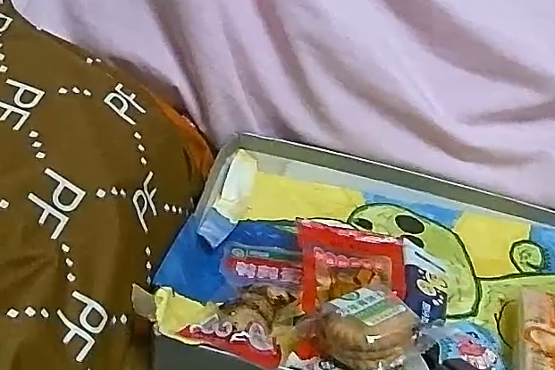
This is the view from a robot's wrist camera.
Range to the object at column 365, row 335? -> 34.3 centimetres
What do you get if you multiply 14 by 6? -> Multiplying 14 by 6 gives 84.
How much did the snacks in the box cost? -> I can't tell what they cost, since no price can be made out in the photo.
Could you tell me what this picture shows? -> It shows an open box with a painted inside holding several packaged snacks, resting beside pale pink cloth and a brown patterned fabric.
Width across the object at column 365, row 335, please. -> 5.6 centimetres
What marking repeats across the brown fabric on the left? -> The brown fabric has white "PF" lettering repeated across it, joined by dotted lines.
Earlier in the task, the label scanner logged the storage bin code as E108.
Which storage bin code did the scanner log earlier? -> The scanner logged the bin code E108.
